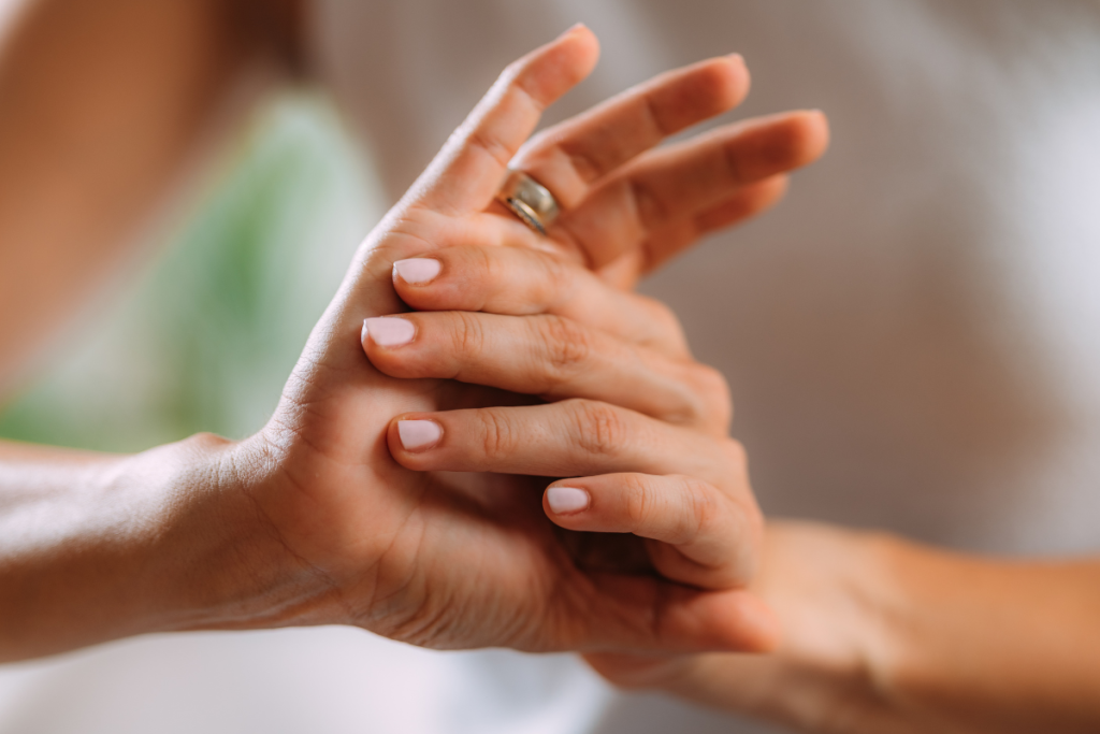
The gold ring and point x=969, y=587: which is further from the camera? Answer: Point x=969, y=587.
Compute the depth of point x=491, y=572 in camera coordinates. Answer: Approximately 278mm.
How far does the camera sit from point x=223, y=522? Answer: Approximately 249mm.
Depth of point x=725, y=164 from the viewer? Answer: Approximately 318mm.
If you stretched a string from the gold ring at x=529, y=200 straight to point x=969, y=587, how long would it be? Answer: Approximately 224mm.
